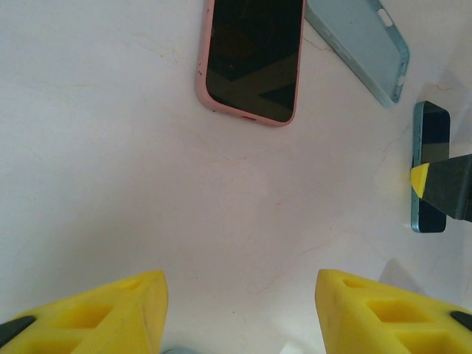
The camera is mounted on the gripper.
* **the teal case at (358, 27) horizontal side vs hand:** right
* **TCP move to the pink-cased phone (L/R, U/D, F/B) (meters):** left: 0.020, then up: 0.040, then forward: 0.099
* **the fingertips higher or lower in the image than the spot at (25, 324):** higher
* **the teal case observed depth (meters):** 0.260
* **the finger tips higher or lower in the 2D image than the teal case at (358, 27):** lower
